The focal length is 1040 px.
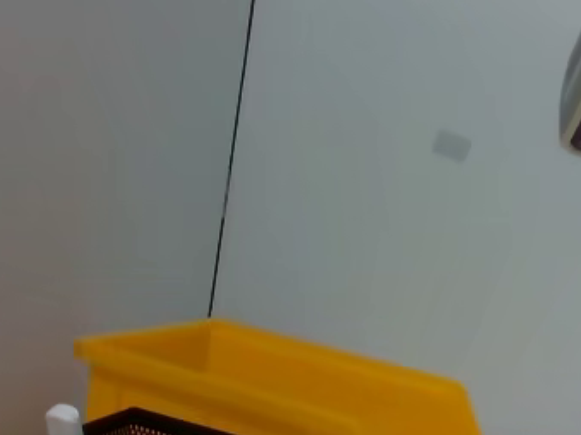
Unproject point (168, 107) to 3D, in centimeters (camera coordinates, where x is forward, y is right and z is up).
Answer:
(80.1, -9.3, 8.5)

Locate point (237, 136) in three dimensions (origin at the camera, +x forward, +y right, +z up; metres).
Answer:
(0.941, -0.048, 0.074)

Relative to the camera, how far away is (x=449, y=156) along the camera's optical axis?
2.890 feet

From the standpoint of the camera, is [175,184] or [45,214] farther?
[175,184]

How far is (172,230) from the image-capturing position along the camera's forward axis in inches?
33.06

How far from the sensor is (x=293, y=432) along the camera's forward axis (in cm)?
51.7

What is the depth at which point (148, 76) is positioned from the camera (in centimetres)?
75.7

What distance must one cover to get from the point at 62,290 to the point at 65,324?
0.085ft

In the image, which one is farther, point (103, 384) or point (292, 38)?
point (292, 38)

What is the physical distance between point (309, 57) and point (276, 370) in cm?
34.6

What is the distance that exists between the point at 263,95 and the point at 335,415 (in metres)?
0.477

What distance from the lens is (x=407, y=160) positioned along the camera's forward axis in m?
0.893

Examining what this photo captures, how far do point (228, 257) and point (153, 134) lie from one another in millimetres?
202

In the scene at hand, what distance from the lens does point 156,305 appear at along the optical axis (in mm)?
831

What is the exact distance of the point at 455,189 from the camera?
0.881 metres

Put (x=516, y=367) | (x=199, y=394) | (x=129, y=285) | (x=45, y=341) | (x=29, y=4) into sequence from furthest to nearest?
(x=516, y=367) > (x=129, y=285) > (x=45, y=341) > (x=29, y=4) > (x=199, y=394)

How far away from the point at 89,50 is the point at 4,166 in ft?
0.366

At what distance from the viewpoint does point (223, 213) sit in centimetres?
94.5

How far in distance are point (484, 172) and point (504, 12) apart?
13.1 cm

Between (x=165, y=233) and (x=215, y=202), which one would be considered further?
(x=215, y=202)

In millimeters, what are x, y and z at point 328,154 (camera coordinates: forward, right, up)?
(916, 33, 55)

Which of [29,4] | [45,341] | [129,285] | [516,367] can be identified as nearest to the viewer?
[29,4]

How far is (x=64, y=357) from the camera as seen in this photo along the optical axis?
69.8 cm
